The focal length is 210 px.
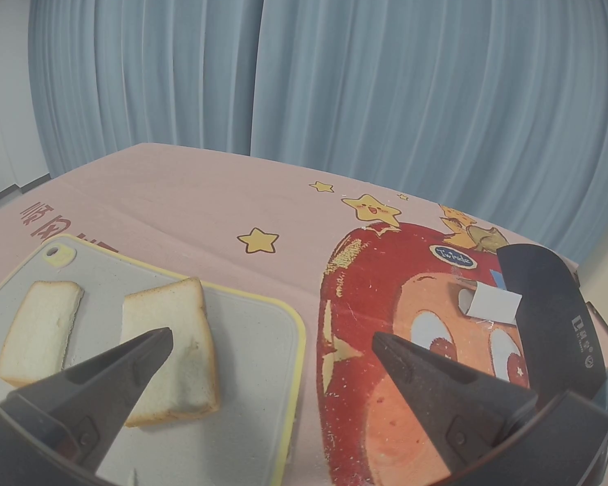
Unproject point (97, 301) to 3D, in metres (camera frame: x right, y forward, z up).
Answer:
(-0.138, 0.101, -0.043)

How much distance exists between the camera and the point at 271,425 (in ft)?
0.273

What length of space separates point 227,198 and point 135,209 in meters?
0.109

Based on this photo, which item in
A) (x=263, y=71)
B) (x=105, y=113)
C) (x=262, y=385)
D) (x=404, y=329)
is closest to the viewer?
(x=262, y=385)

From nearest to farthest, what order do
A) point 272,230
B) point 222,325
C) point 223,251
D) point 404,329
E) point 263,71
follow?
point 222,325
point 404,329
point 223,251
point 272,230
point 263,71

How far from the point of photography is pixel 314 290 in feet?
0.516

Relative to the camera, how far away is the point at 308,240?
204 mm

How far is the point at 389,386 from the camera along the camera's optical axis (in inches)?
4.32

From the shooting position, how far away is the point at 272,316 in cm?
13.1

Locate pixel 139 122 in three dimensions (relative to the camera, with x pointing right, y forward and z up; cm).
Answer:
(-93.5, 89.1, 69.7)

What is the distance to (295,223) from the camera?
0.725 feet

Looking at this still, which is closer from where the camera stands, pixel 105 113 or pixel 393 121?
pixel 393 121

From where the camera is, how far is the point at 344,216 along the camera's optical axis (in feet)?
0.820

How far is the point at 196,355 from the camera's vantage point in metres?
0.092

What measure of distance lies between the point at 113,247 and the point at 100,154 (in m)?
1.780

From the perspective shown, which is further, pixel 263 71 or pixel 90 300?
pixel 263 71

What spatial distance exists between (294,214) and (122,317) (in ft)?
0.616

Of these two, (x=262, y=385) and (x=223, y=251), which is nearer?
(x=262, y=385)

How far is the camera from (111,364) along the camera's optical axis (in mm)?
48

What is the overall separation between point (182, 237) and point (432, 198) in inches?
35.58

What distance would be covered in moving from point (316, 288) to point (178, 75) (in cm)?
113.6

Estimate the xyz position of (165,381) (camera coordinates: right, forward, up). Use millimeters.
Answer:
(-65, 81, -71)

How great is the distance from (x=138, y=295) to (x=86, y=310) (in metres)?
0.046
